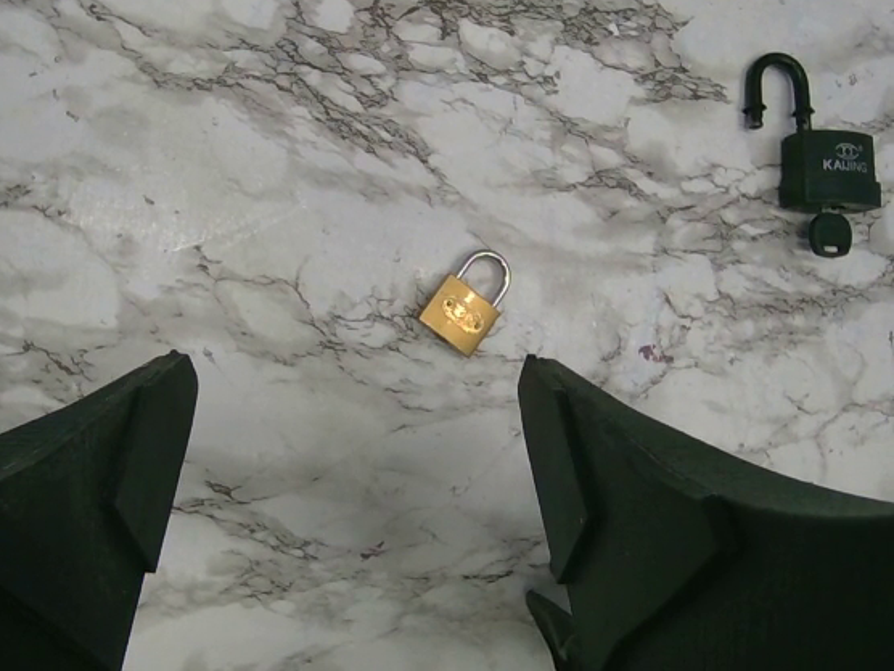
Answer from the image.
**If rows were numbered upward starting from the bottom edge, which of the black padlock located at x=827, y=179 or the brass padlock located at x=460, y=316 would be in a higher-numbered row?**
the black padlock

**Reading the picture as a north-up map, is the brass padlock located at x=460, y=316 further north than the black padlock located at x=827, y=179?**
no

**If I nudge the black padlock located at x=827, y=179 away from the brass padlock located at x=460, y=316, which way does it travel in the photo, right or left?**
right

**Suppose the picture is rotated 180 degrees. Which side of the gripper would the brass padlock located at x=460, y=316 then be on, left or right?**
left

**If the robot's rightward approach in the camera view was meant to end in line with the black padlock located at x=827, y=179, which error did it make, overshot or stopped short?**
stopped short

